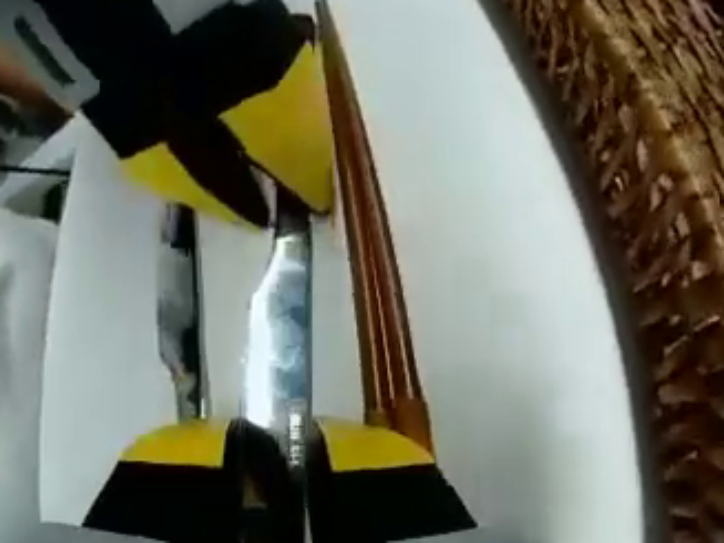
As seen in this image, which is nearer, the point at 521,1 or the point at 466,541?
the point at 466,541

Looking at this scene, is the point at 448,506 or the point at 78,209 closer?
the point at 448,506

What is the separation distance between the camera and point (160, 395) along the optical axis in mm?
144

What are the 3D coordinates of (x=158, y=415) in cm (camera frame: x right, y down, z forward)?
(-6.6, 5.0, 14.2)

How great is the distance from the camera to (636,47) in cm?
12.5

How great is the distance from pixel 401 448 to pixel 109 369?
0.386ft

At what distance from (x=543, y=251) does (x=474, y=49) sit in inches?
3.06

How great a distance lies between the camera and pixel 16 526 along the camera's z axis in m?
0.200

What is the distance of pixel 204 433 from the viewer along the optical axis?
0.097 m

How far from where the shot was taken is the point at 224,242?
15.6 centimetres

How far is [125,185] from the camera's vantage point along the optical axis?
0.608 feet

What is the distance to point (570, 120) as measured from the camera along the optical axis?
0.128m

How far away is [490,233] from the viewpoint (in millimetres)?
130

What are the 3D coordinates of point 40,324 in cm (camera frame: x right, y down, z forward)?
(-20.3, 4.0, 25.1)

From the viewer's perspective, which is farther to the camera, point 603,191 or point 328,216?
point 328,216

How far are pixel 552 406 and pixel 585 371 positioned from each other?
0.012 meters

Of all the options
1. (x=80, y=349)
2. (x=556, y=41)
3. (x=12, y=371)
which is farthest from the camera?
(x=12, y=371)

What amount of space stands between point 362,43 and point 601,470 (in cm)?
16.6

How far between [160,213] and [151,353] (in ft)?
0.185

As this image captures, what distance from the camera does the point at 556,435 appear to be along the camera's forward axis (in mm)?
107

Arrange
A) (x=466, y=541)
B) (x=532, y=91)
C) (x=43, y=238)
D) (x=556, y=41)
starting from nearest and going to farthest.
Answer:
(x=466, y=541), (x=556, y=41), (x=532, y=91), (x=43, y=238)

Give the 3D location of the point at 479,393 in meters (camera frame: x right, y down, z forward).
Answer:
(0.031, 0.031, 0.117)

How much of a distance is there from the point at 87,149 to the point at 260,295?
0.144 meters
